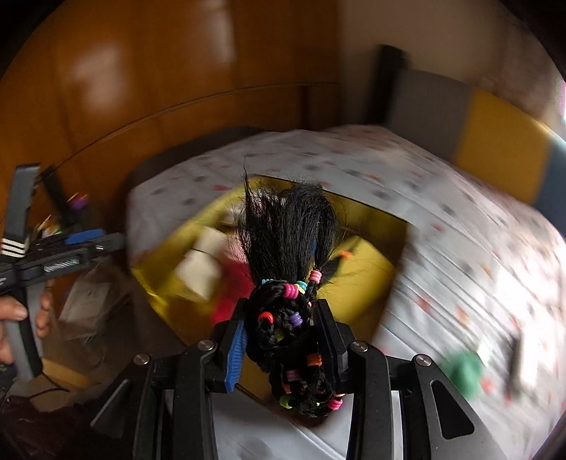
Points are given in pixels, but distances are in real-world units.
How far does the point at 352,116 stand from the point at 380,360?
1.57m

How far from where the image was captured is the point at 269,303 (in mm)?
108

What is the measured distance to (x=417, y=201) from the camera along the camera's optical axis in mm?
388

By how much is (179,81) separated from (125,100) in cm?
23.6

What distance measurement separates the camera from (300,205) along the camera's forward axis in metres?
0.14

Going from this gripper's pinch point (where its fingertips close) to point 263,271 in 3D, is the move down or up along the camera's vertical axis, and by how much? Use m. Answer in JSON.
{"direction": "up", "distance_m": 0.022}

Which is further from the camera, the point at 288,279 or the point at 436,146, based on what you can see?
the point at 436,146

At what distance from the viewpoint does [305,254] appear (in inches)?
5.09

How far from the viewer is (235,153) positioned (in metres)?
0.59

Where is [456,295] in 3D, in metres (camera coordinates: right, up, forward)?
(0.254, -0.071, 0.235)

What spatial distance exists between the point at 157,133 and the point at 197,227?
0.72 metres

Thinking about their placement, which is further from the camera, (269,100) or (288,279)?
(269,100)

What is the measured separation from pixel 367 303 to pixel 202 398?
198 mm

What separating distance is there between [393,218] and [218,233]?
24.8 centimetres

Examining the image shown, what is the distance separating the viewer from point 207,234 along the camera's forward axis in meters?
0.29

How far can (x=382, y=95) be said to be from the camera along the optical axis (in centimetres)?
80.6

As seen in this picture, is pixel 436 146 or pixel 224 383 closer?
pixel 224 383

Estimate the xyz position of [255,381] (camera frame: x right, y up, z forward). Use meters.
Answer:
(-0.025, -0.132, 0.182)

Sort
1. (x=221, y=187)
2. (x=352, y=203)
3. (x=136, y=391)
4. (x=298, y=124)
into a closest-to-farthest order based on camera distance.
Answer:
(x=136, y=391)
(x=352, y=203)
(x=221, y=187)
(x=298, y=124)

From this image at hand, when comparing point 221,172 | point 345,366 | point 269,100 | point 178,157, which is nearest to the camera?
point 345,366

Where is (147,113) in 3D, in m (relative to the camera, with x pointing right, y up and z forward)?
(-0.538, 0.536, 0.625)

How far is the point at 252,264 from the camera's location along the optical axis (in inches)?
5.28

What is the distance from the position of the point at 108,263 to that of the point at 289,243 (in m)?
0.90

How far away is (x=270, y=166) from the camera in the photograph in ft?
1.66

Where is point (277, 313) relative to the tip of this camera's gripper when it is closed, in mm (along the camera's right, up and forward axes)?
(-3, 3, -24)

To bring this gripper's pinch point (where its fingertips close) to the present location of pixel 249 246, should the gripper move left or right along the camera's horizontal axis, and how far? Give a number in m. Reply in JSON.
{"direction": "left", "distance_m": 0.022}

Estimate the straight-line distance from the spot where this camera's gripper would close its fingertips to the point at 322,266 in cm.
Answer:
3.8
